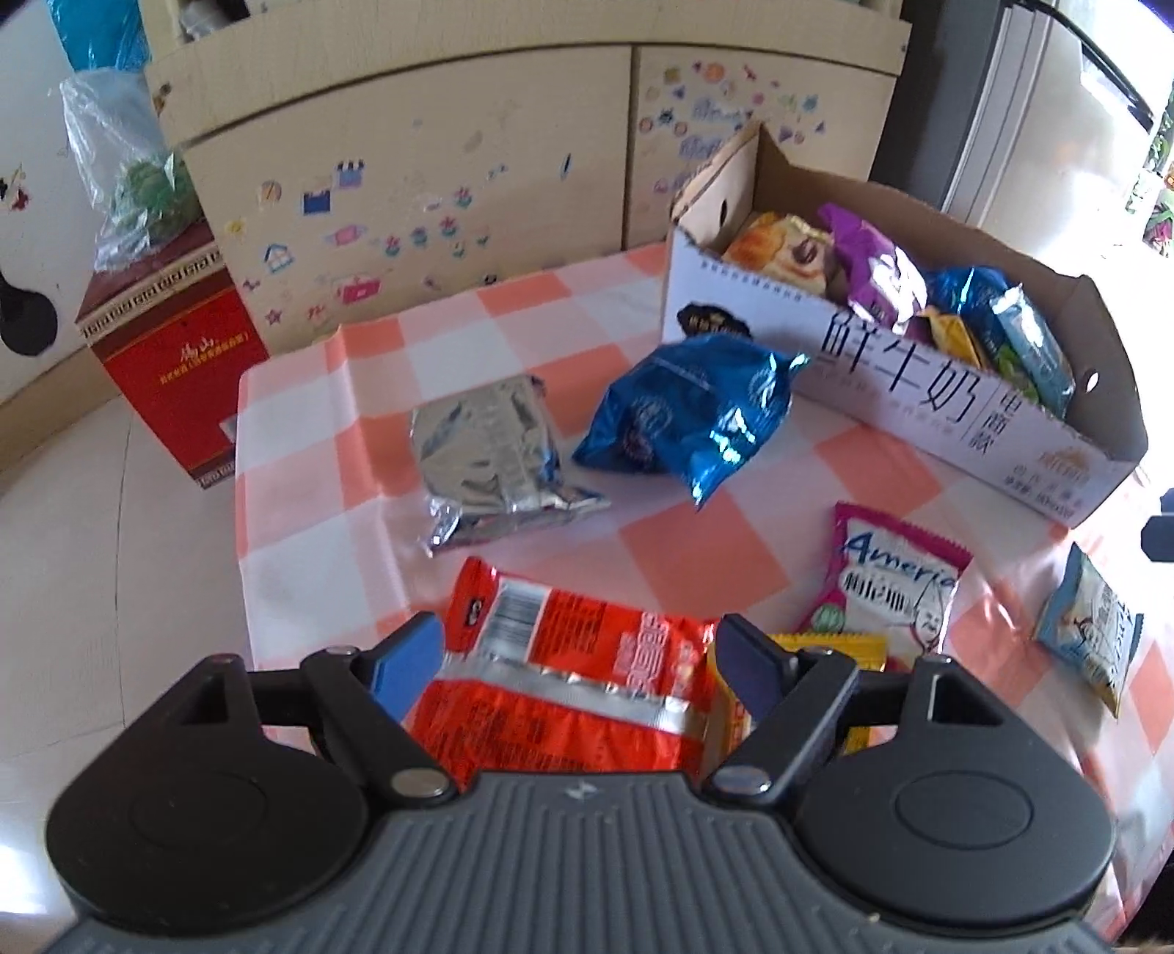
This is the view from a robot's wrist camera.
Operator: If the robot kept only the left half of the image, would the yellow packet at pixel [870, 650] still be visible?
Robot: No
Operator: Which side of the yellow packet at pixel [870, 650] do I nudge, right or left, so it ends up farther from the middle of the image?
Robot: Left
